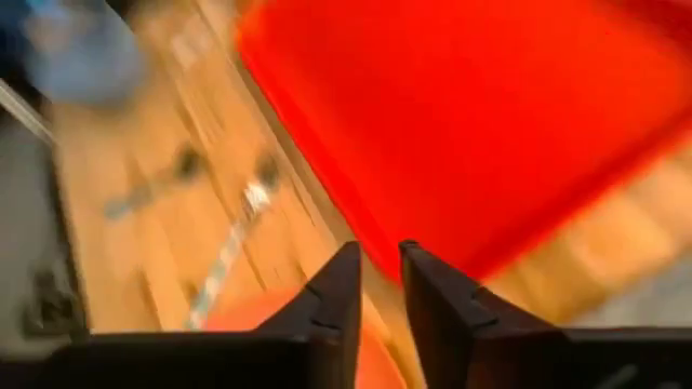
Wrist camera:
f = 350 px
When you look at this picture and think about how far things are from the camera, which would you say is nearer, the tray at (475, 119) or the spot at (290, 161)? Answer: The tray at (475, 119)
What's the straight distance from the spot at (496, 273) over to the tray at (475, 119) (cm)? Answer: 14.6cm
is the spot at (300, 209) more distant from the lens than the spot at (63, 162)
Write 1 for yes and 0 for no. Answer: 0
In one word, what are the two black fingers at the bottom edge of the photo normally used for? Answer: Gripping
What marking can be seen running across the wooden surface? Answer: Dark lines run across it, like the gaps between planks.
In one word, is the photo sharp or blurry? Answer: Blurry
